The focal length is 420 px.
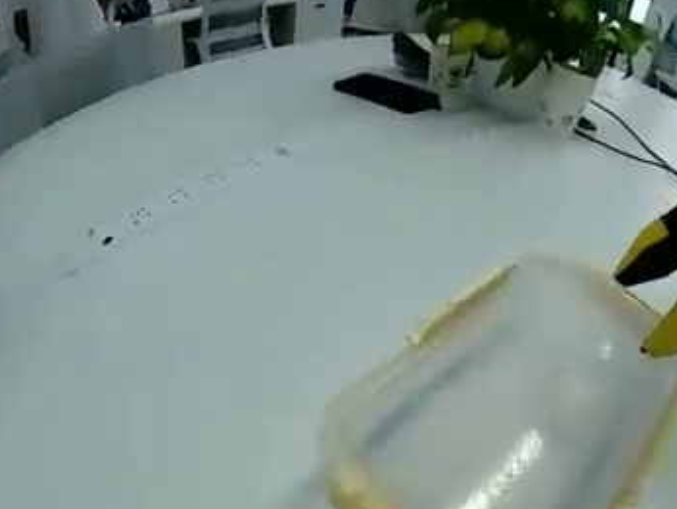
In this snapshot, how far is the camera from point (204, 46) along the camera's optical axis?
2.65m

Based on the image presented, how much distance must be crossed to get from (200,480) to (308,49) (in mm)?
931

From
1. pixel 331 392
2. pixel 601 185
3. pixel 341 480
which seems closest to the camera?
pixel 341 480

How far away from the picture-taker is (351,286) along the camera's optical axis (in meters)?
0.29

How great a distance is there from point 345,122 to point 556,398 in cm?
42.2

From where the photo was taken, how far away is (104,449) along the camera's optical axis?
0.642 feet

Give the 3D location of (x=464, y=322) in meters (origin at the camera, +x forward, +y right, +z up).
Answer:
(0.259, 0.082, -0.044)

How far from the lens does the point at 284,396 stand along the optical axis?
0.22 m

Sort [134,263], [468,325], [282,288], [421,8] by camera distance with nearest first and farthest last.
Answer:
[468,325], [282,288], [134,263], [421,8]

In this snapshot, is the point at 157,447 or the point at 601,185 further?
the point at 601,185

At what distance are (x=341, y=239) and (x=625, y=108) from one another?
2.847ft

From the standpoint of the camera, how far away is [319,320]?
265 millimetres

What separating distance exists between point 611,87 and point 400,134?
0.90 m

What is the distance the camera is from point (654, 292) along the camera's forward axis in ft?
0.94

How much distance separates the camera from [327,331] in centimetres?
25.7

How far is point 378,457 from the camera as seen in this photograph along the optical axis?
0.19 m

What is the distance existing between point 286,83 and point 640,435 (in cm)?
69.3

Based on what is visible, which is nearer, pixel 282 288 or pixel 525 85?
pixel 282 288

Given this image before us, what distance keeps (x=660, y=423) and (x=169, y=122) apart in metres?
0.67

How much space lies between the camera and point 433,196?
0.38 m

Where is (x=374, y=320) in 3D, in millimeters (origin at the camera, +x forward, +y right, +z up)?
(264, 23, -42)

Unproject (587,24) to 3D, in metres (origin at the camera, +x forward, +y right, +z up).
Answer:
(0.431, 0.302, 0.340)

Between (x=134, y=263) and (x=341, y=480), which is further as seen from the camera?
(x=134, y=263)
